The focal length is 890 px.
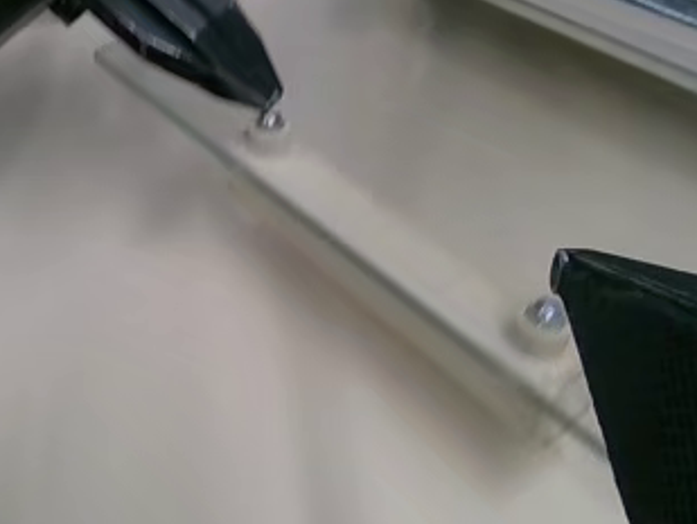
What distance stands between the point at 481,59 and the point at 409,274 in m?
0.11

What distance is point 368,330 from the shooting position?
0.837ft

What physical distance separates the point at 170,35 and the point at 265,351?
0.322 ft

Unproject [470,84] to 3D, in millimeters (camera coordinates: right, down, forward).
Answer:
(43, -64, 326)

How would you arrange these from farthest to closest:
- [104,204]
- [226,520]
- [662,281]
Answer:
[104,204] > [226,520] > [662,281]

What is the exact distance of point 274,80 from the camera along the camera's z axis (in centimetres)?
28.0

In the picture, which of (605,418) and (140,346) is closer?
(605,418)

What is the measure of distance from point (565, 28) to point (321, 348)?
5.48 inches

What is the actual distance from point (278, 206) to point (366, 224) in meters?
0.03

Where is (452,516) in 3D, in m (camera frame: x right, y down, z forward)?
(0.024, 0.060, 0.221)

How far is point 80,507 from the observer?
22.9 centimetres

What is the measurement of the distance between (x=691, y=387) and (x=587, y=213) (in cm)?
20.0

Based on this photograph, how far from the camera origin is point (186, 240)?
0.28 meters

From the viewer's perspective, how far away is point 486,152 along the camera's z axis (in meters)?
0.30

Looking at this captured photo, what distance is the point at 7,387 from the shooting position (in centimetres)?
25.4

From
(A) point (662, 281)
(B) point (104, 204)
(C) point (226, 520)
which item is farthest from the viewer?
(B) point (104, 204)

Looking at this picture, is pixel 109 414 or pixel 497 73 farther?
pixel 497 73

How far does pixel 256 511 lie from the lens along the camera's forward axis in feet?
0.74

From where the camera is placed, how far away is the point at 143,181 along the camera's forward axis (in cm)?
30.5

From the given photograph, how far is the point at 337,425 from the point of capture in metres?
0.24

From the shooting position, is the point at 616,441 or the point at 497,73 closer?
the point at 616,441

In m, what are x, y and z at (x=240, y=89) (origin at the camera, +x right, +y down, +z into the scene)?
(-0.034, -0.054, 0.272)

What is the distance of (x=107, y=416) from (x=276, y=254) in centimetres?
7.1
